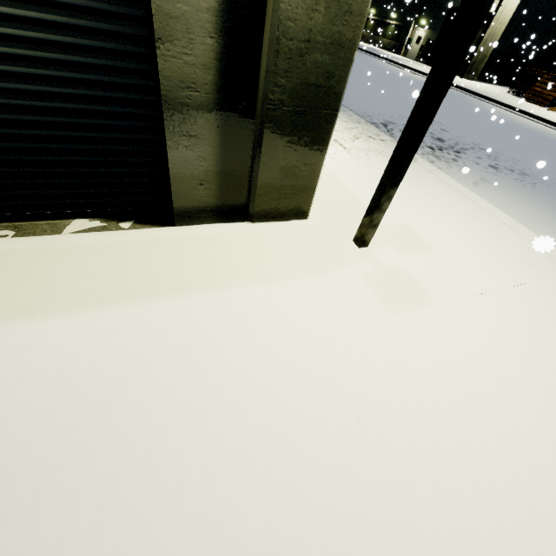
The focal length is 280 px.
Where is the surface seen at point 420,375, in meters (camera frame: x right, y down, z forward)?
(1.41, 0.97, 2.76)

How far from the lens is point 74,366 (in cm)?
226

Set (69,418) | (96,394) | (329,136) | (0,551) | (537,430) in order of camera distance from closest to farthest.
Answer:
(0,551) → (69,418) → (96,394) → (537,430) → (329,136)

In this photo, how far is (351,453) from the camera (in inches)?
85.1

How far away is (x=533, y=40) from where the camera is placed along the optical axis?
81.3 feet

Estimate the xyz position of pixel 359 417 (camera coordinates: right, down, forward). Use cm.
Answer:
(69, 119, 237)

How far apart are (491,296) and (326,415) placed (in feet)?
10.1

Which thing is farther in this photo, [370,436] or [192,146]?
[192,146]

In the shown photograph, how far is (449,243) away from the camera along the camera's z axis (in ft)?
15.1

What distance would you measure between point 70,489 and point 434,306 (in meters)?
3.83

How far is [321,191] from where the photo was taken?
5137 mm

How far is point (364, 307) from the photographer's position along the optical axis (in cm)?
326

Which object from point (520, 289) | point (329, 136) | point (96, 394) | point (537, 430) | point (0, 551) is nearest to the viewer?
point (0, 551)

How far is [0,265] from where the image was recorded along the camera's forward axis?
282 cm

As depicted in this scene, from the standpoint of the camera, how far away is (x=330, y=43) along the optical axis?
9.14 feet

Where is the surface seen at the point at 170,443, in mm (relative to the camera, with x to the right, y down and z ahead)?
(-773, 1192, 2002)

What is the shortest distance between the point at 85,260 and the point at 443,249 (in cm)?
498

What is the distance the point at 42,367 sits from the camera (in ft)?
7.25

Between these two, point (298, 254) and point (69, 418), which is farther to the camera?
point (298, 254)

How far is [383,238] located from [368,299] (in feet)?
4.74

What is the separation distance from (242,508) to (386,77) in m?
24.2

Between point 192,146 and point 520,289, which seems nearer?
point 192,146

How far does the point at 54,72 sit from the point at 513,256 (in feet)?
21.8
